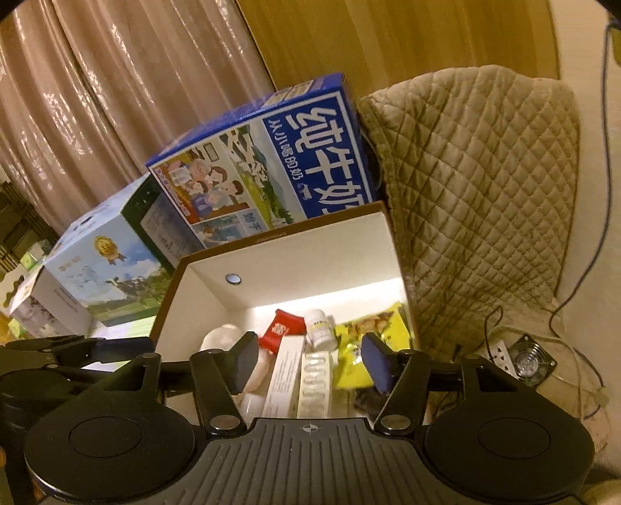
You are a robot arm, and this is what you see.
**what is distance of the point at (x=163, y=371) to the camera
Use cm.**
8.2 cm

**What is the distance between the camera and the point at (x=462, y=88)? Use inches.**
11.8 in

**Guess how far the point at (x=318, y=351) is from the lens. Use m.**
0.284 m

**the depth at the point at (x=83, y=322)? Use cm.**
52.0 cm

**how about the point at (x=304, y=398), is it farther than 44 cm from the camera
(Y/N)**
N

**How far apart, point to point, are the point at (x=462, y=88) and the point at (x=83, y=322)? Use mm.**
848 mm

